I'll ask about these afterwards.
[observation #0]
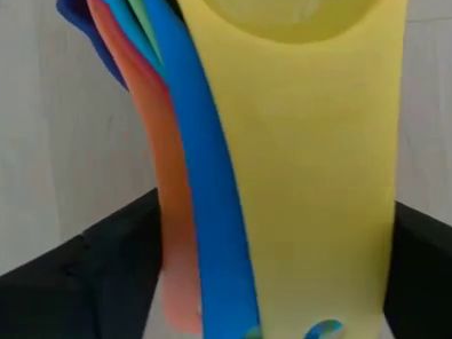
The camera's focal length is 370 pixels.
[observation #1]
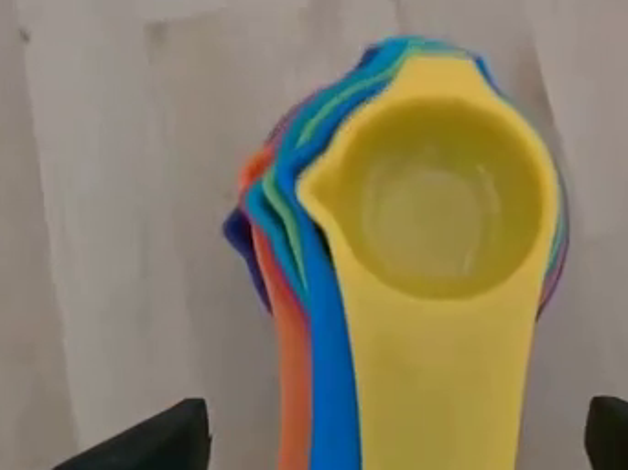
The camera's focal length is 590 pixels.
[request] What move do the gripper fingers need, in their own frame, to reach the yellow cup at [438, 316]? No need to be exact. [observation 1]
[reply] The yellow cup at [438, 316] is 0 in to the right, 0 in up and 1 in forward.
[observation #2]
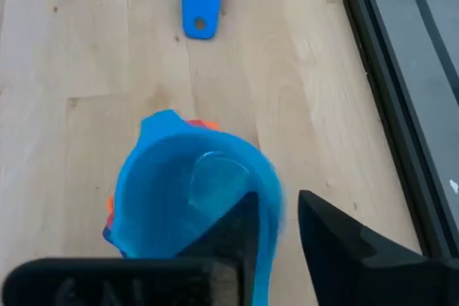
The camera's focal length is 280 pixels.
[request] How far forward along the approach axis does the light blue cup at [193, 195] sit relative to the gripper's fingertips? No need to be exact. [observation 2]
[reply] Around 2 in forward.
